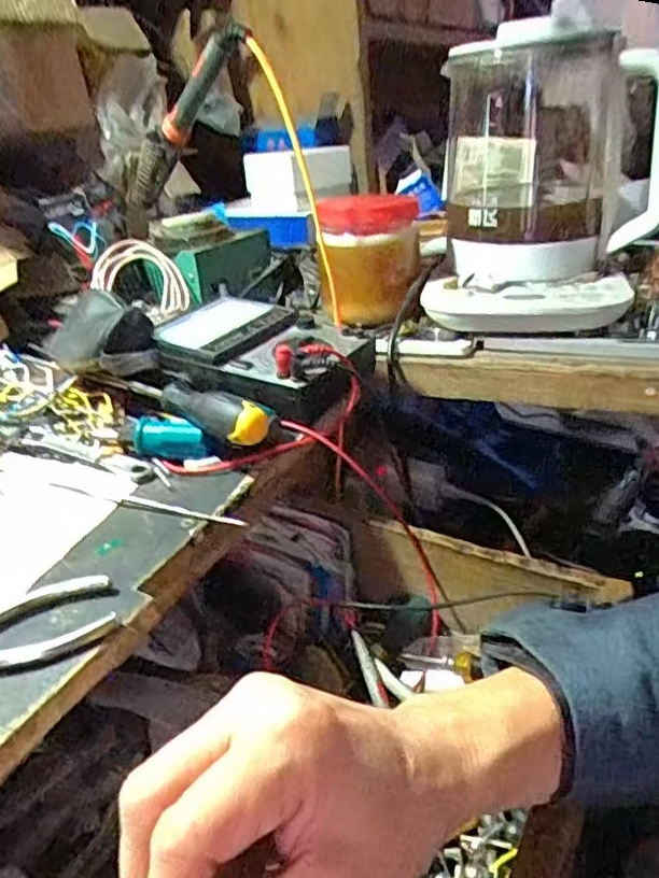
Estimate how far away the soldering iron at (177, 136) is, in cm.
62.8
